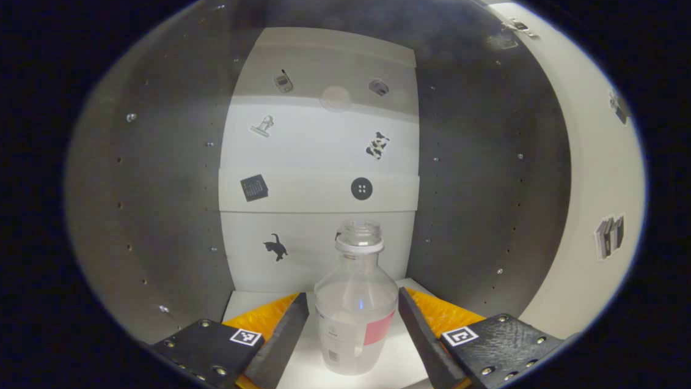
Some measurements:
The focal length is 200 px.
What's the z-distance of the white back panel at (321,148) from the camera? Approximately 31.0 centimetres
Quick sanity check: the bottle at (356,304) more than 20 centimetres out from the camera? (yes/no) No
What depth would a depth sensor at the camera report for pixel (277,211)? Approximately 29.8 centimetres
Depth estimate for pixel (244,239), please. Approximately 28.7 centimetres
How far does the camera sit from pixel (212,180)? Approximately 24.1 centimetres
